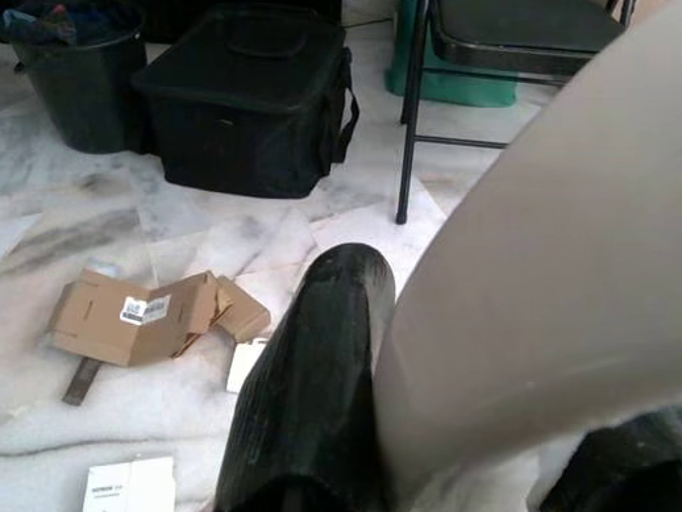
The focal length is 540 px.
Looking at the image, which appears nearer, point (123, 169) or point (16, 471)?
point (16, 471)

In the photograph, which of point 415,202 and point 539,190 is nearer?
point 539,190

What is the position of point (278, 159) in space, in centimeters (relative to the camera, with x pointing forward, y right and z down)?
(110.0, -12.6, -19.6)

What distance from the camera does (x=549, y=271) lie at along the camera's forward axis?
6.3 centimetres

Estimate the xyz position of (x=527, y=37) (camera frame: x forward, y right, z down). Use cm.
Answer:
(91.3, 32.4, -37.9)

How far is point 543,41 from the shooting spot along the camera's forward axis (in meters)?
0.900

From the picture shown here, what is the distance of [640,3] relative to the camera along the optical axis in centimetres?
134.0

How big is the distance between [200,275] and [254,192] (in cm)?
30.7

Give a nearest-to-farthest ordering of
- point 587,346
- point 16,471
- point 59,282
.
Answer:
point 587,346, point 16,471, point 59,282

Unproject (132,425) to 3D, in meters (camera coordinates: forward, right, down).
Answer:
(0.811, -0.312, 0.255)

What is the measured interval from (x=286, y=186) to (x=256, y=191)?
0.067 meters

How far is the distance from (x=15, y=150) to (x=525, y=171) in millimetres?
1437

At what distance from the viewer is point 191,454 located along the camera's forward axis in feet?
2.561

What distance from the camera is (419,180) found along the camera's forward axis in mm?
1249

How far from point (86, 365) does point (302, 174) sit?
21.70 inches

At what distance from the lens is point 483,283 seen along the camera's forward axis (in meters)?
0.071

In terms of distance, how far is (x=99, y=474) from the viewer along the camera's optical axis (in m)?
0.721

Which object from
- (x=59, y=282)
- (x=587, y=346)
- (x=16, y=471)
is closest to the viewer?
(x=587, y=346)

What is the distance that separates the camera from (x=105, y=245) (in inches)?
42.02

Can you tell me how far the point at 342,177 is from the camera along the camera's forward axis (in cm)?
124.1

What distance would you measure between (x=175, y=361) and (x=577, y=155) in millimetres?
900

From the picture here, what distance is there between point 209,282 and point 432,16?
0.641 meters

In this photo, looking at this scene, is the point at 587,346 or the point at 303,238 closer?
the point at 587,346
